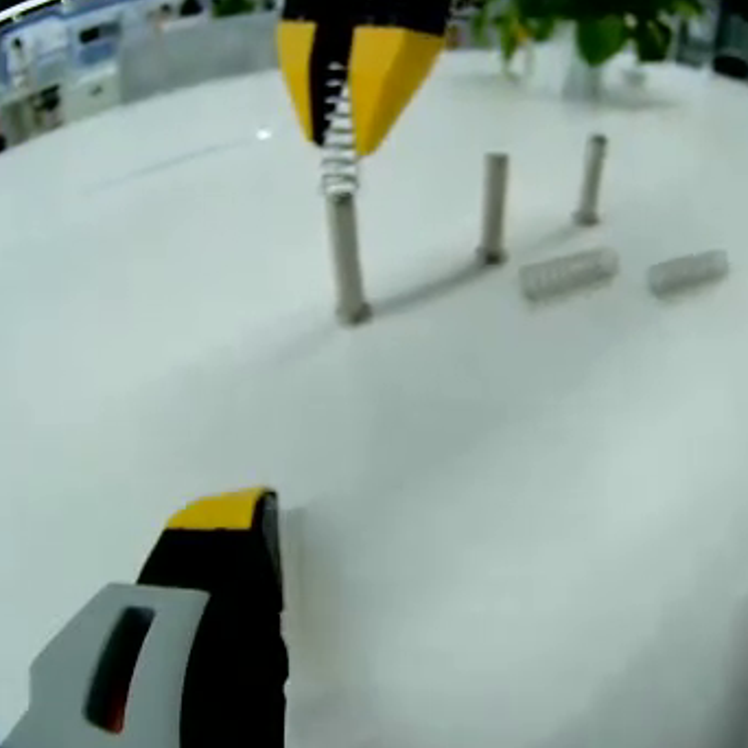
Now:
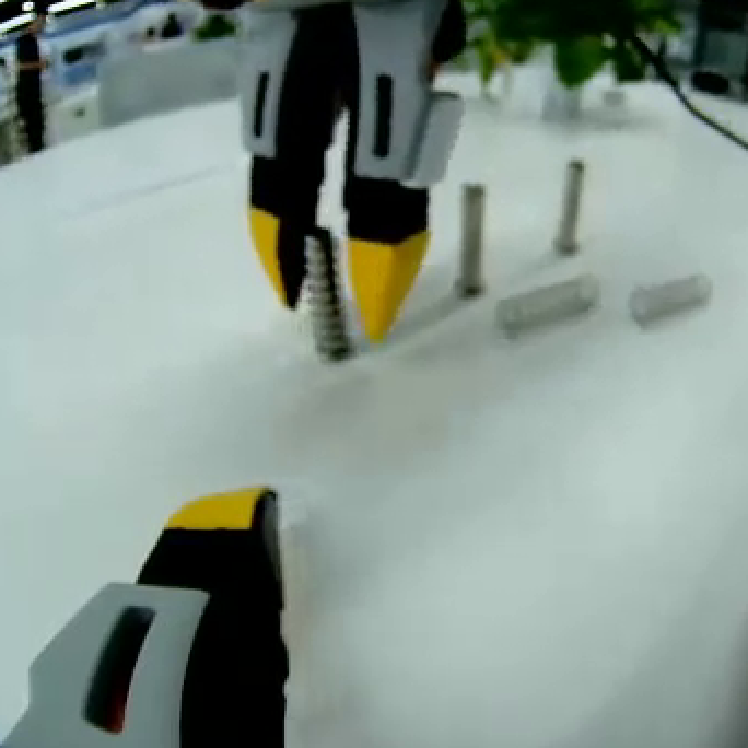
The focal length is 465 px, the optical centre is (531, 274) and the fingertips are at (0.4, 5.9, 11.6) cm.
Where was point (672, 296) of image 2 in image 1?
[690, 270]
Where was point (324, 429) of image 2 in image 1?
[336, 409]
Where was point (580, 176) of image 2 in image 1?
[602, 149]
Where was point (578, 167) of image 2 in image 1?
[600, 141]
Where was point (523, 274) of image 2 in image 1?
[544, 243]
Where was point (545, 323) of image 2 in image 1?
[564, 292]
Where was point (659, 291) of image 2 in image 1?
[677, 265]
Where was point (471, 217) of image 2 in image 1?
[495, 184]
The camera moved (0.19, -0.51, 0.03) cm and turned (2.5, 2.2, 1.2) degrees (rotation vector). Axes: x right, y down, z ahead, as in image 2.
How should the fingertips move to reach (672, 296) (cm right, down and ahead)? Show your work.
Same point in image 1: (690, 270)
Lens distortion: small
Corrected for the turn = (690, 270) rotated by (-2.5, -2.2, -1.2) degrees = (670, 287)
Shift in y = 287 - 296 = -9 px, too small to triangulate
Depth by eye ~ 24.3 cm
Right of the camera ~ 7.6 cm
Down from the camera ~ 1.2 cm
From the fingertips = (right, down, depth) - fingertips = (7.6, 1.2, 24.3) - (0.4, 5.9, 11.6) = (7.2, -4.7, 12.7) cm
Between the fingers? no
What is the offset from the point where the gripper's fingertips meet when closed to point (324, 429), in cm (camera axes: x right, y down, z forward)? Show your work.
Same point in image 1: (336, 409)
Lens distortion: too large to triangulate
Depth by eye ~ 15.4 cm
Right of the camera ~ -7.7 cm
Down from the camera ~ 5.8 cm
From the fingertips = (right, down, depth) - fingertips = (-7.7, 5.8, 15.4) - (0.4, 5.9, 11.6) = (-8.1, -0.1, 3.8) cm
Between the fingers? no
